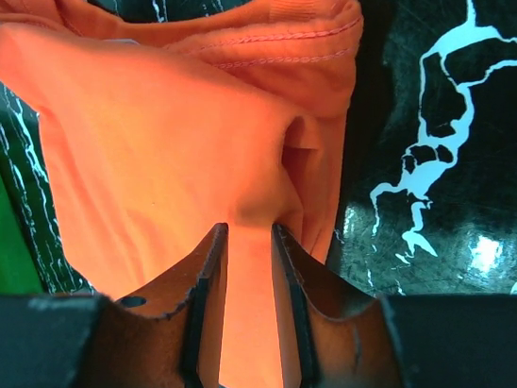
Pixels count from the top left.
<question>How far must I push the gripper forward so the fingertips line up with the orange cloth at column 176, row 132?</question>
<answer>28 mm along the approach axis.</answer>
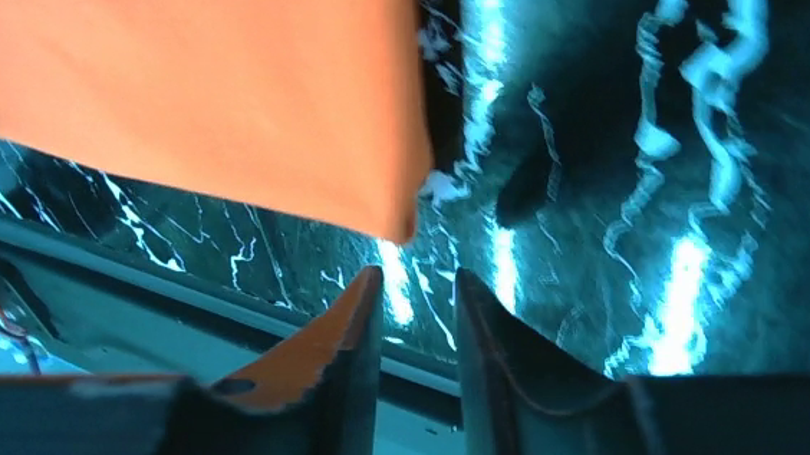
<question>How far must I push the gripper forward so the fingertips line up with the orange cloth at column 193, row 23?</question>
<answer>40 mm along the approach axis.</answer>
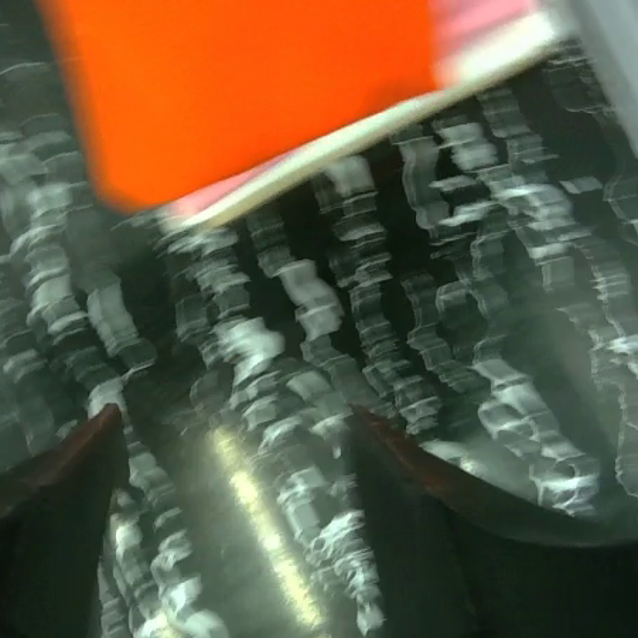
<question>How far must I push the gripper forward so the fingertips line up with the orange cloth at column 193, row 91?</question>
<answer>240 mm along the approach axis.</answer>
